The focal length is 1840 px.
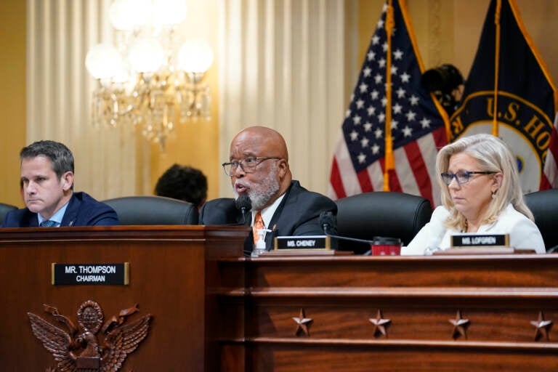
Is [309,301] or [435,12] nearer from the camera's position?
[309,301]

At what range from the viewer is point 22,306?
5.53 metres

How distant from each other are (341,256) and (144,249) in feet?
1.93

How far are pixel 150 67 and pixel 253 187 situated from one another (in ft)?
14.9

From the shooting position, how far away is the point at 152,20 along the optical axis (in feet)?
41.9

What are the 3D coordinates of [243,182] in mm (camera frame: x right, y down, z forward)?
(-154, -14, 7898)

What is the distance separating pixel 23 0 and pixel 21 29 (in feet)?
0.78

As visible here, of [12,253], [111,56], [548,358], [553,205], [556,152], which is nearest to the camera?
[548,358]

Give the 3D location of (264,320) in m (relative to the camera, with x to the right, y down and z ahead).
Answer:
(-0.04, 0.38, 5.23)

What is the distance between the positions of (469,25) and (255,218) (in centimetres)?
452

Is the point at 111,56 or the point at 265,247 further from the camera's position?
the point at 111,56

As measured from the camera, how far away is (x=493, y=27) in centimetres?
1127

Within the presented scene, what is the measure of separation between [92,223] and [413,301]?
2.74 meters

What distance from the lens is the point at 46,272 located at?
215 inches

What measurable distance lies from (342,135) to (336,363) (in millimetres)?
7110

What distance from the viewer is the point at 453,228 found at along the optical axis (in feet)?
22.0

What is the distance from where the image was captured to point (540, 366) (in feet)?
15.2

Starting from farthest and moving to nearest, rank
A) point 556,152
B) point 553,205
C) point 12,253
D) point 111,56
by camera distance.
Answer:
point 111,56 > point 556,152 > point 553,205 > point 12,253

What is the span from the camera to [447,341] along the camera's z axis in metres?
4.80

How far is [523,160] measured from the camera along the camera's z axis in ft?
36.3

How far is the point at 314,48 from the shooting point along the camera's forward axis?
12.6 meters

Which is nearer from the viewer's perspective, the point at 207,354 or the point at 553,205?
the point at 207,354

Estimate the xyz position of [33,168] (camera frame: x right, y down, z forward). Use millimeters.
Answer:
(-1026, -71, 7680)
